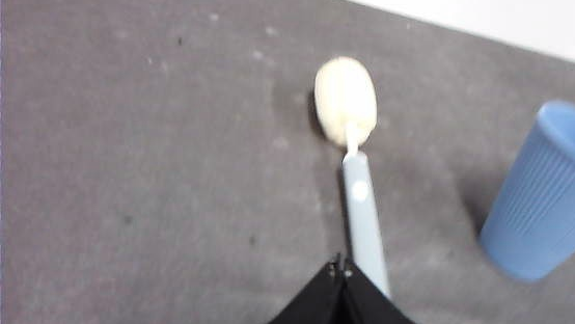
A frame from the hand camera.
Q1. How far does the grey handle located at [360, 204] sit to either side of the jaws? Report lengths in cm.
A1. right 1.4 cm

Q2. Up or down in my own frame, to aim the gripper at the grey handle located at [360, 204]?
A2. down

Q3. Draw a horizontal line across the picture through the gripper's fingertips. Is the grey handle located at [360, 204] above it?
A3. yep

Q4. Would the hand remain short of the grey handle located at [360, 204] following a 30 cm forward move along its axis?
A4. nope

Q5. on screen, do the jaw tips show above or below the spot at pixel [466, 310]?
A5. above

